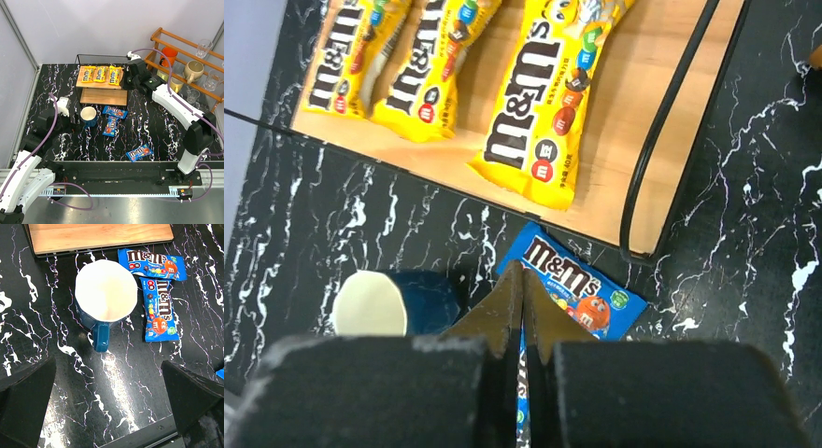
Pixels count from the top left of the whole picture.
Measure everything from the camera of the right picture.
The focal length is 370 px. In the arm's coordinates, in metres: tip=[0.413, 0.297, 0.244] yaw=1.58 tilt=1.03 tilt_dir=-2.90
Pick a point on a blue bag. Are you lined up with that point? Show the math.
Blue bag: at (584, 290)
Where the gripper would land if it went straight down: (608, 273)
Error right in the image ≈ -0.020 m
Error up in the image ≈ -0.017 m
Image right, in the arm's axes = (cos(yaw), sin(yaw)) = (cos(1.58), sin(1.58)) = (-0.009, 1.000)
Image up, in the arm's axes = (-sin(yaw), cos(yaw)) = (-1.000, -0.009)
Move = error right * image right + error up * image up = -0.020 * (-0.009, 1.000) + (-0.017) * (-1.000, -0.009) = (0.017, -0.020) m
Goal = tip + move = (0.413, 0.297) + (0.017, -0.020) = (0.430, 0.277) m
Length of the move = sqrt(0.017^2 + (-0.020)^2) = 0.026 m
Lined up (within 0.02 m)? 0.026 >= 0.02, so no
